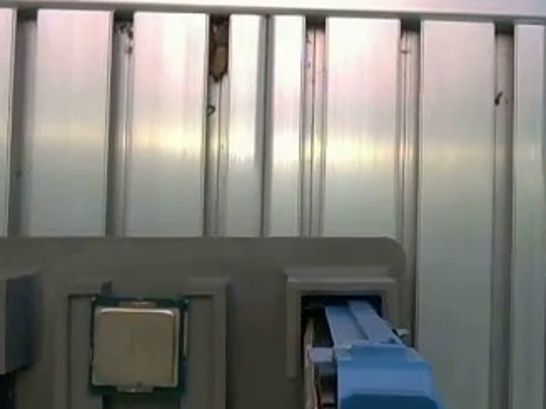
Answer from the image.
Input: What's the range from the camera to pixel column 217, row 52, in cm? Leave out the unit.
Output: 28.2
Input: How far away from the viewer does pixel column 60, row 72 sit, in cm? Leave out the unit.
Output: 28.1
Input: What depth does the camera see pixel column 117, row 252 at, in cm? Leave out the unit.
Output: 26.8
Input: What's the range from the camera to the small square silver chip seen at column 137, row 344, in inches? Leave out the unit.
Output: 10.0
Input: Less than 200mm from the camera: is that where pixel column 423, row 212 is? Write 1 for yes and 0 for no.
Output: 0
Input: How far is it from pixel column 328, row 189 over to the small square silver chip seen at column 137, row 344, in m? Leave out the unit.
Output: 0.096
